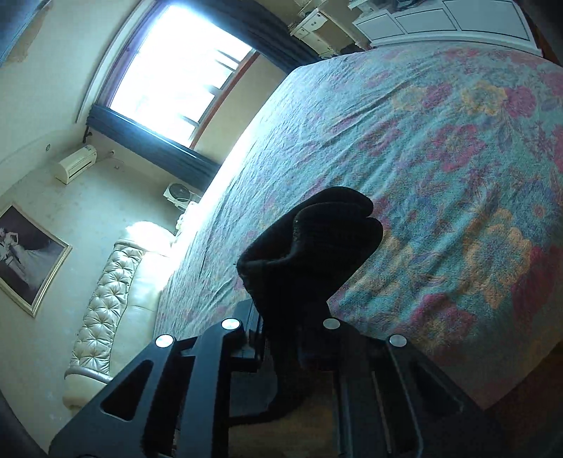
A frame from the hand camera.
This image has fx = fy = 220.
Who is nearer to the camera, the bedspread at (439, 148) or the cream tufted headboard at (105, 310)?

the bedspread

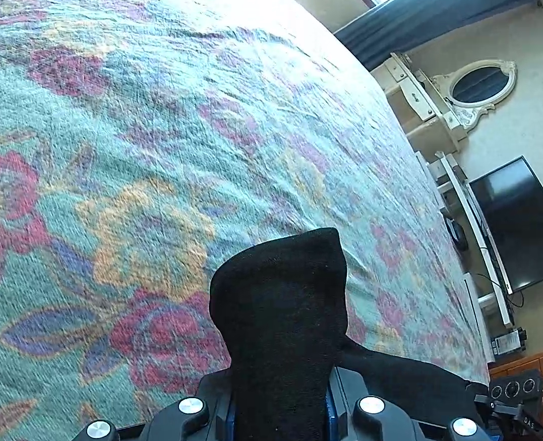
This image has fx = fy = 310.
Who is nearer to the camera, the point at (251, 196) or the teal floral woven bedspread at (78, 133)?

the teal floral woven bedspread at (78, 133)

